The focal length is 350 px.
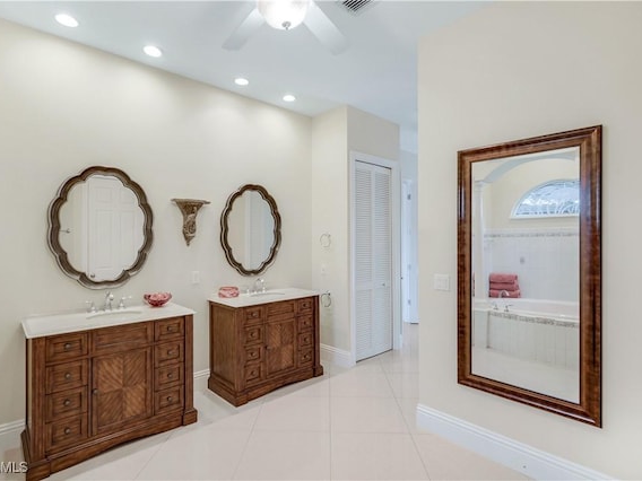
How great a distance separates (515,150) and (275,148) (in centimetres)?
257

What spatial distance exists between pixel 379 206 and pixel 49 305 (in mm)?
3474

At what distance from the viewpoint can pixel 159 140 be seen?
3.13m

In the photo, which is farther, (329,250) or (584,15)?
(329,250)

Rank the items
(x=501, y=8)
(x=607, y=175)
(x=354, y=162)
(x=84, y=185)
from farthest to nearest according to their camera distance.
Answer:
1. (x=354, y=162)
2. (x=84, y=185)
3. (x=501, y=8)
4. (x=607, y=175)

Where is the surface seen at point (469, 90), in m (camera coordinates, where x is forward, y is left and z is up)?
(2.41, -1.02, 1.03)

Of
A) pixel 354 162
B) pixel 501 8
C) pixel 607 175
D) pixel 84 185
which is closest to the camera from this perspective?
pixel 607 175

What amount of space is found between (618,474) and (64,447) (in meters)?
3.18

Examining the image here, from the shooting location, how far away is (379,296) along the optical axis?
4.41m

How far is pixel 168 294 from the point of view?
3027 millimetres

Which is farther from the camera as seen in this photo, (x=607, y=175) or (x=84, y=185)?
(x=84, y=185)

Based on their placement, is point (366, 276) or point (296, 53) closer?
point (296, 53)

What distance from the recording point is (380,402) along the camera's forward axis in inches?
122

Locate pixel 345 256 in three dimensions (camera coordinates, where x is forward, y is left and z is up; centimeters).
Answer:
(400, -27, -19)

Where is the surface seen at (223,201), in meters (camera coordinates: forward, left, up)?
(3.56, 1.02, 0.40)

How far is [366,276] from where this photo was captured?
167 inches

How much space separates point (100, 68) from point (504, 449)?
408 cm

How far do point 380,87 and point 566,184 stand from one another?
2.13 meters

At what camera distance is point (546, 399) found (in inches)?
81.1

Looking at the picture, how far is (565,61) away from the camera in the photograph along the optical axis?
2013mm

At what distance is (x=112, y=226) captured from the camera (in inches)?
112

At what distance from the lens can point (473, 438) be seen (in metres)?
2.36

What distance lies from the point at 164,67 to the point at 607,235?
3532mm
